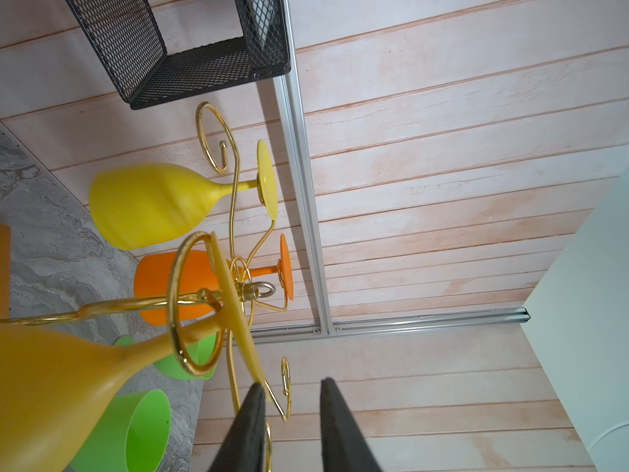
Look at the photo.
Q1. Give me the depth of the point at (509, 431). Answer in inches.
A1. roughly 26.2 in

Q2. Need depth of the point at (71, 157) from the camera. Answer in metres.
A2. roughly 0.364 m

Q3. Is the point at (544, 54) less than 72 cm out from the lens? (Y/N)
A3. Y

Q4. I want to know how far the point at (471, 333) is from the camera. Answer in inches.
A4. roughly 31.6 in

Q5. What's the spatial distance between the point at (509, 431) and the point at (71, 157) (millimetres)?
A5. roughly 1037 mm

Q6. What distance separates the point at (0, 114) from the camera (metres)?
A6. roughly 0.311 m

